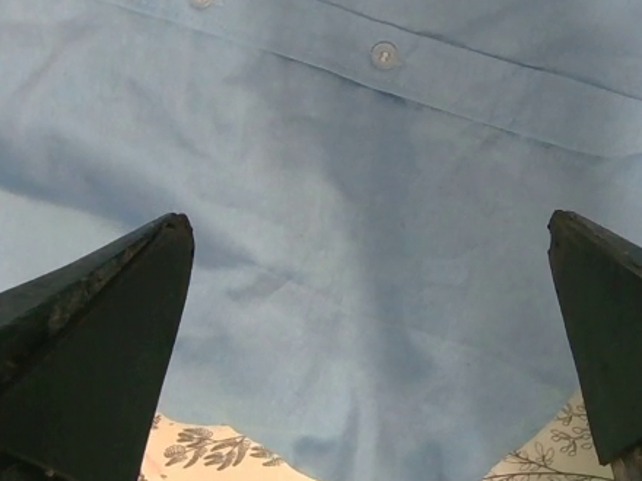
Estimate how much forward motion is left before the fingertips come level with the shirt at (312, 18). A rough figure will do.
Around 6 in.
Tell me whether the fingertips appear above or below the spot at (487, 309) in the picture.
Above.
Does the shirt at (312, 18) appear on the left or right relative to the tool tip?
Left.
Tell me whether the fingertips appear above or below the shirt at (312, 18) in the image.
Below.
